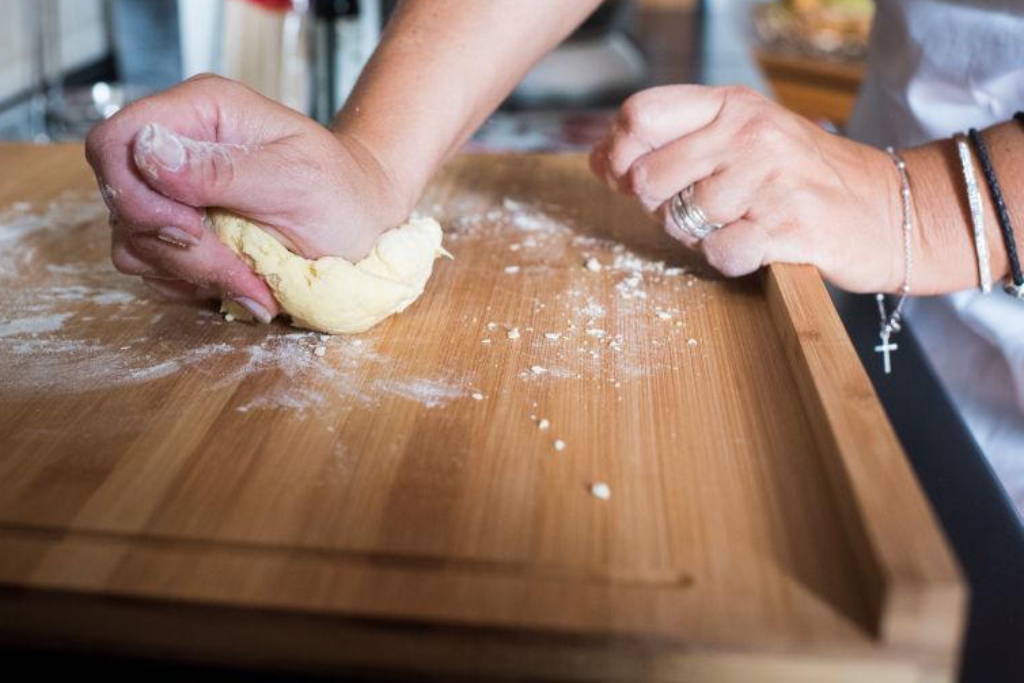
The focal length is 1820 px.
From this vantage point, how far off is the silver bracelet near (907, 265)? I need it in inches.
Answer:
38.0 inches.
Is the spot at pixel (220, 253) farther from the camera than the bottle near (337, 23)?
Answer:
No.
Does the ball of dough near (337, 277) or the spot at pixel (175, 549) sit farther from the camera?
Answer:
The ball of dough near (337, 277).
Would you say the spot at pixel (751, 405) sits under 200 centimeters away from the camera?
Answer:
Yes.
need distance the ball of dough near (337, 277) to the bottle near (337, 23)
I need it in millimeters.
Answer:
633 millimeters.
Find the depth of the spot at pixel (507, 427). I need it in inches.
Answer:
32.7 inches.
